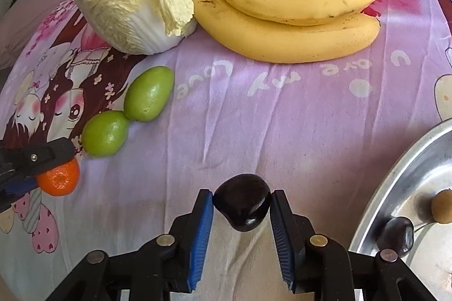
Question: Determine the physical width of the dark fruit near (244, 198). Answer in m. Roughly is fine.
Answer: I'd say 0.03 m.

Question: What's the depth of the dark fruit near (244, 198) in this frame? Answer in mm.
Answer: The camera is 116 mm from the dark fruit near (244, 198).

